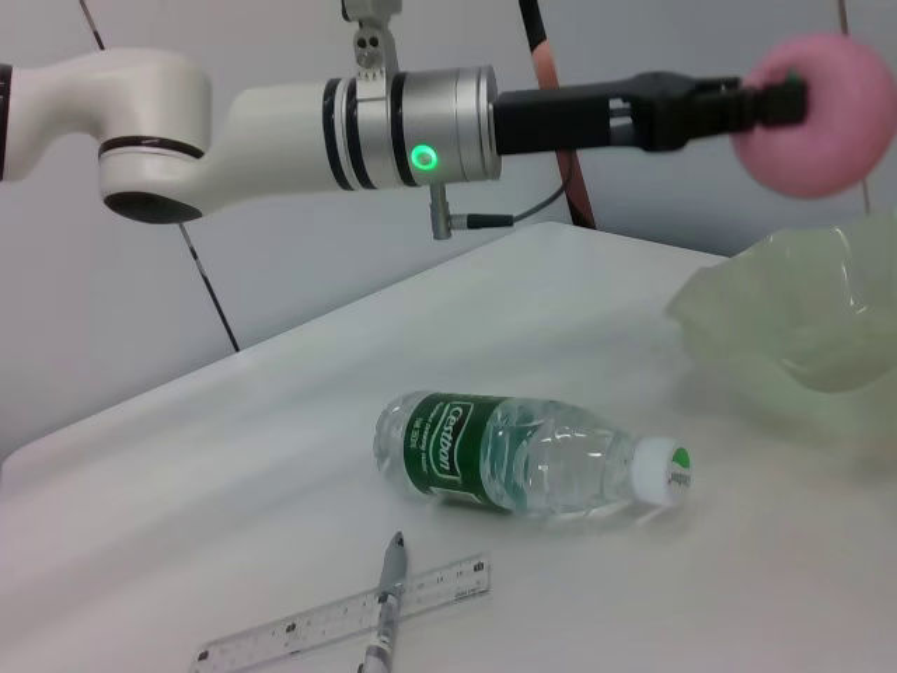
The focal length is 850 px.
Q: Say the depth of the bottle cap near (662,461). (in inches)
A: 15.3 in
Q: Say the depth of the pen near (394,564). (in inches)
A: 17.1 in
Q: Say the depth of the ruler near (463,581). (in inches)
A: 16.4 in
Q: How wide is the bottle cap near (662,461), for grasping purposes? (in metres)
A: 0.028 m
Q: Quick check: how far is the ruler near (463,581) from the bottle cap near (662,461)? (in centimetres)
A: 11.4 cm
